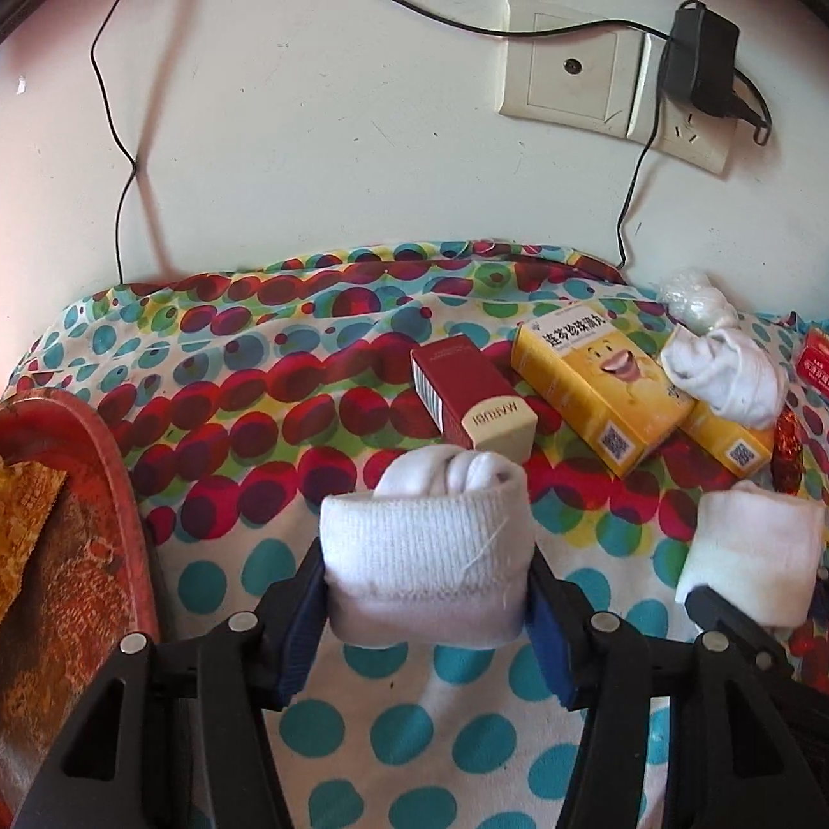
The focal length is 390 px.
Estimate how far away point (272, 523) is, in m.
0.156
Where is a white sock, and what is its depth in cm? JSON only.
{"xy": [428, 557], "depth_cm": 8.6}
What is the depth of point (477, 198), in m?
0.231
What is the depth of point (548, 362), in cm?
18.1
